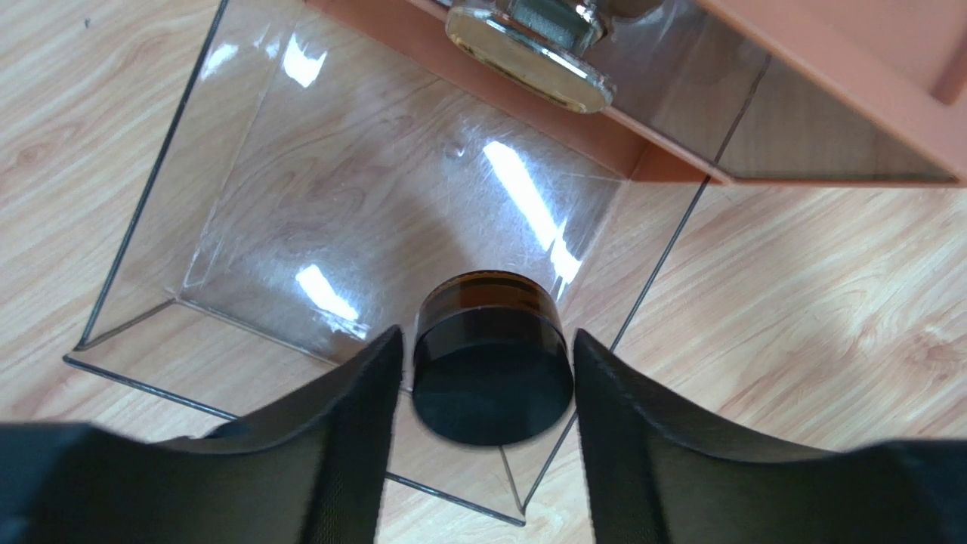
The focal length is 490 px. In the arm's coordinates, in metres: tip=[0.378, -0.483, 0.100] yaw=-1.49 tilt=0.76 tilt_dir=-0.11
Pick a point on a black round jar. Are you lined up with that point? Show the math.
Black round jar: pixel (490, 380)
Spot straight below the gripper: (487, 339)
Gap right in the picture ≈ -0.002 m
Gap up in the picture ≈ -0.005 m
Picture right, in the arm's axes = (cos(yaw), sin(yaw)) = (cos(-1.49), sin(-1.49)) = (0.081, -0.997)
Picture up, in the arm's axes = (-sin(yaw), cos(yaw)) = (0.997, 0.081)
Move = gap right * picture right + gap up * picture up = -0.002 * (0.081, -0.997) + (-0.005) * (0.997, 0.081) = (-0.005, 0.002) m
New position = tip + move = (0.378, -0.483) + (-0.005, 0.002) = (0.373, -0.481) m
Distance to move = sqrt((-0.005)^2 + 0.002^2) = 0.005 m
Lined up (within 0.02 m)? 0.005 < 0.02, so yes
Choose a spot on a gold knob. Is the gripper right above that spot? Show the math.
Gold knob: pixel (529, 46)
Spot straight below the gripper: (487, 339)
Gap right in the picture ≈ 0.001 m
Gap up in the picture ≈ 0.071 m
Picture right, in the arm's axes = (cos(yaw), sin(yaw)) = (cos(-1.49), sin(-1.49)) = (0.081, -0.997)
Picture up, in the arm's axes = (-sin(yaw), cos(yaw)) = (0.997, 0.081)
Move = gap right * picture right + gap up * picture up = 0.001 * (0.081, -0.997) + 0.071 * (0.997, 0.081) = (0.071, 0.005) m
New position = tip + move = (0.378, -0.483) + (0.071, 0.005) = (0.449, -0.478) m
Distance to move = sqrt(0.071^2 + 0.005^2) = 0.071 m
Lined up (within 0.02 m)? 0.071 >= 0.02, so no
